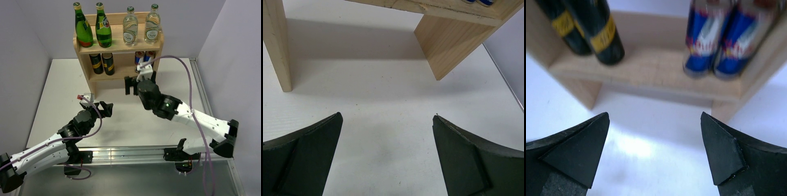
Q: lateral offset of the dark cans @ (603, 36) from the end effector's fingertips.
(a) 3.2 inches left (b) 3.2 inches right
(a)
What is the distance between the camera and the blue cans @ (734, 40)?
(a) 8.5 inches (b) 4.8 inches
(a)
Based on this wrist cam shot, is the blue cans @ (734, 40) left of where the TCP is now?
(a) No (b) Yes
(a)
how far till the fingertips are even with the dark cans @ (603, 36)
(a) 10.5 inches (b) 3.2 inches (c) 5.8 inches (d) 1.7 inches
(c)
